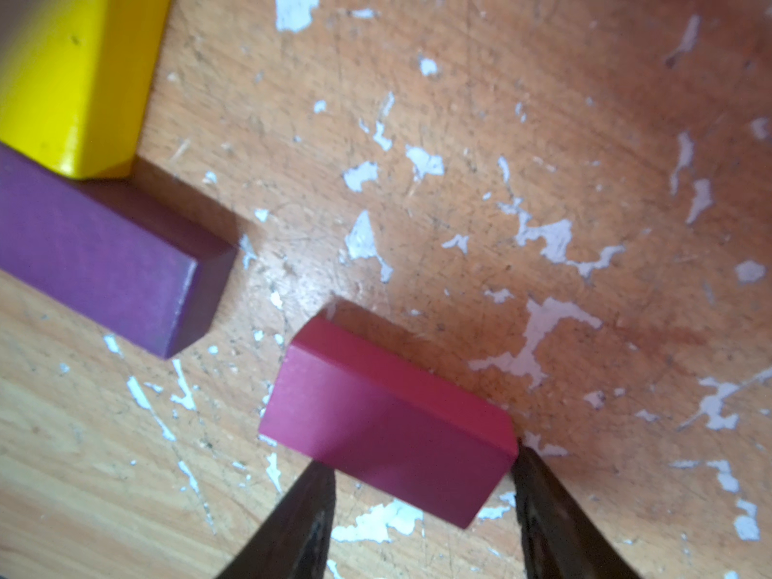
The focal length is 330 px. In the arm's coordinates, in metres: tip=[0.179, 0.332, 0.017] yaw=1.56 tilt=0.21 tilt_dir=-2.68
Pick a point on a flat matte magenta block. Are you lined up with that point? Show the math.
Flat matte magenta block: pixel (386, 415)
Spot straight below the gripper: (427, 469)
Error right in the picture: about -0.009 m
Error up in the picture: about 0.024 m
Picture right, in the arm's axes = (cos(yaw), sin(yaw)) = (cos(1.56), sin(1.56)) = (0.011, 1.000)
Picture up, in the arm's axes = (-sin(yaw), cos(yaw)) = (-1.000, 0.011)
Move = error right * picture right + error up * picture up = -0.009 * (0.011, 1.000) + 0.024 * (-1.000, 0.011) = (-0.024, -0.009) m
New position = tip + move = (0.179, 0.332) + (-0.024, -0.009) = (0.155, 0.323) m
Distance to move = sqrt((-0.024)^2 + (-0.009)^2) = 0.026 m
Lined up (within 0.02 m)? 0.026 >= 0.02, so no
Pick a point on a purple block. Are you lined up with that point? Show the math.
Purple block: pixel (86, 251)
Spot straight below the gripper: (427, 469)
Error right in the picture: about -0.078 m
Error up in the picture: about 0.060 m
Picture right, in the arm's axes = (cos(yaw), sin(yaw)) = (cos(1.56), sin(1.56)) = (0.011, 1.000)
Picture up, in the arm's axes = (-sin(yaw), cos(yaw)) = (-1.000, 0.011)
Move = error right * picture right + error up * picture up = -0.078 * (0.011, 1.000) + 0.060 * (-1.000, 0.011) = (-0.061, -0.077) m
New position = tip + move = (0.179, 0.332) + (-0.061, -0.077) = (0.118, 0.255) m
Distance to move = sqrt((-0.061)^2 + (-0.077)^2) = 0.098 m
Lined up (within 0.02 m)? 0.098 >= 0.02, so no
